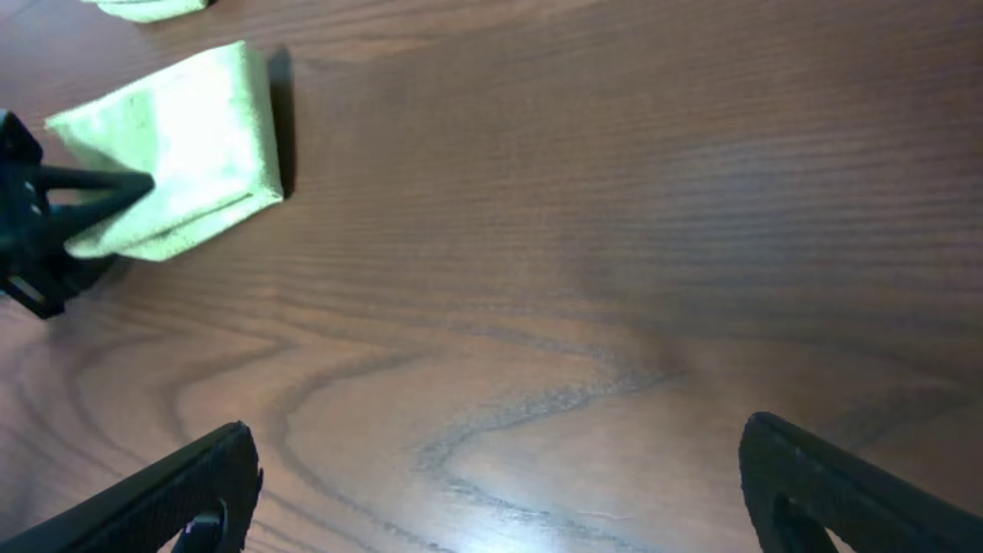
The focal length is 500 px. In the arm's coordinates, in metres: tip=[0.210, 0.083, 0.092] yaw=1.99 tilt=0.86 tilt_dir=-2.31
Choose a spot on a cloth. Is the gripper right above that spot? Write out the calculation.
Cloth: at (178, 128)
Going straight down, the gripper lands at: (606, 454)
Gap right in the picture ~ -0.247 m
Gap up in the picture ~ 0.192 m
Picture right, in the arm's axes = (cos(yaw), sin(yaw)) = (cos(1.99), sin(1.99)) = (-0.407, 0.913)
Picture up, in the arm's axes = (-sin(yaw), cos(yaw)) = (-0.913, -0.407)
Move = gap right * picture right + gap up * picture up = -0.247 * (-0.407, 0.913) + 0.192 * (-0.913, -0.407) = (-0.075, -0.304) m
Target = tip + move = (0.210, 0.083) + (-0.075, -0.304) = (0.135, -0.221) m
Length of the move = sqrt((-0.075)**2 + (-0.304)**2) = 0.313 m
Lined up (within 0.02 m)? 0.313 >= 0.02, so no
